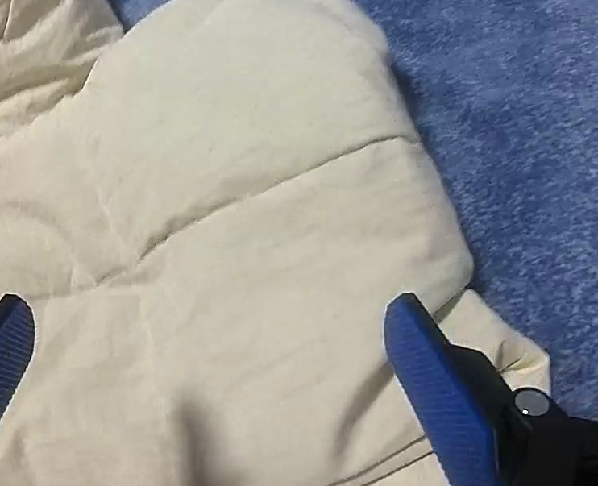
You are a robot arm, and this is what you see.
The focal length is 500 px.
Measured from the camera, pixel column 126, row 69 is 0.251 m away.
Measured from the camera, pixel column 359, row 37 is 0.207 m away.
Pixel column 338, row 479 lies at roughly 0.142 m from the camera.
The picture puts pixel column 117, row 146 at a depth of 0.212 m.
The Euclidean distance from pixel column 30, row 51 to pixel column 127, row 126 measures 0.131 m.
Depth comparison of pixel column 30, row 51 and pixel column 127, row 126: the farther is pixel column 30, row 51.
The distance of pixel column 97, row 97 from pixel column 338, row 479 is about 0.220 m.
